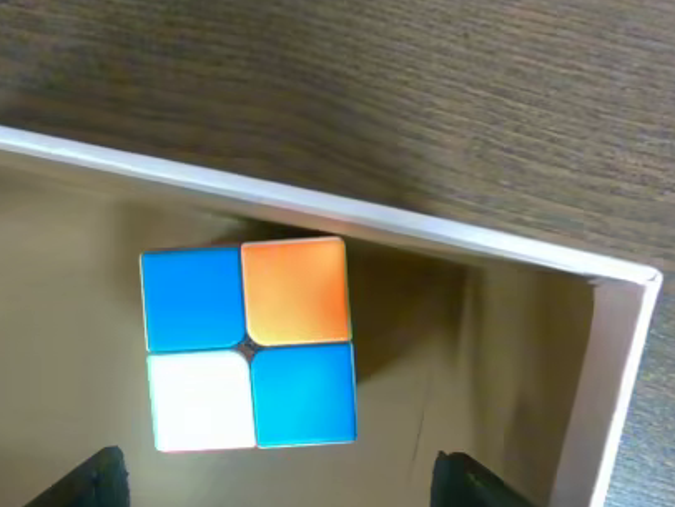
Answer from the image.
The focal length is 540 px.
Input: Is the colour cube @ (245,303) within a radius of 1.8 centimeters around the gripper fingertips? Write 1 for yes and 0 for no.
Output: 0
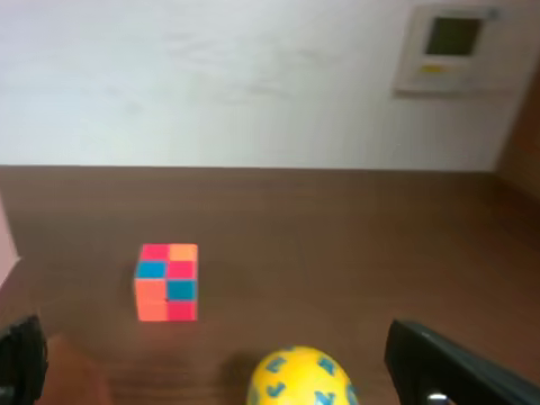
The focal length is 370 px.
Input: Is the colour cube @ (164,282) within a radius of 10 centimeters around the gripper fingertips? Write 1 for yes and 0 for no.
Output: 0
